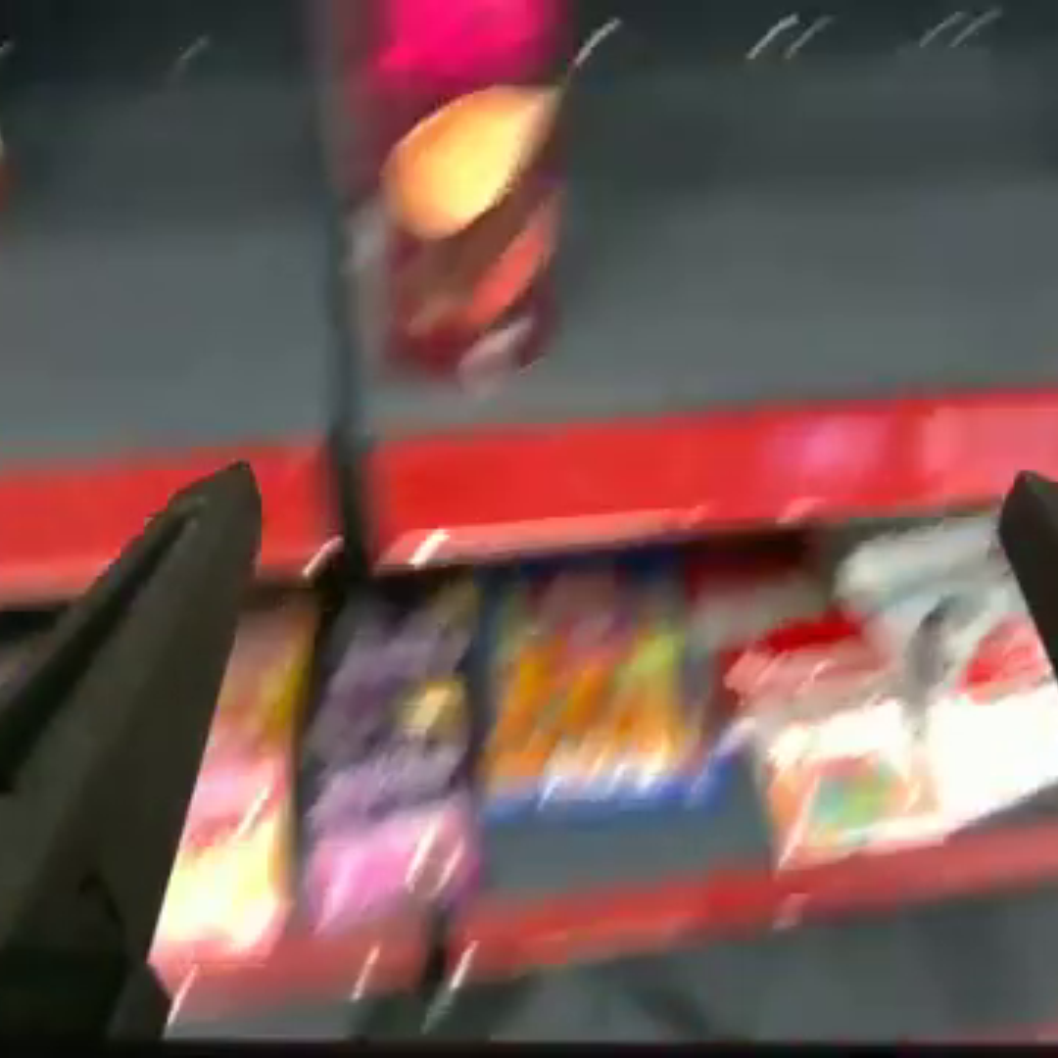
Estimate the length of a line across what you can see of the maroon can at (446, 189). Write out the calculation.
Actual size ≈ 5.7 cm
Edges: (374, 189), (559, 189)
Size in the image = 559 − 374 = 185 px
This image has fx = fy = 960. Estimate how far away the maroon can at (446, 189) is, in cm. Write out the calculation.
Depth = focal length × actual size ÷ size in the image = 960 × 5.7 ÷ 185 = 29.6 cm
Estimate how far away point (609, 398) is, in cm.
32.9
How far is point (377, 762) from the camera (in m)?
0.675
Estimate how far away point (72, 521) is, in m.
0.313
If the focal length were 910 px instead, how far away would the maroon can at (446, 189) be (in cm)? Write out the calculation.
Depth = focal length × actual size ÷ size in the image = 910 × 5.7 ÷ 185 = 28.0 cm
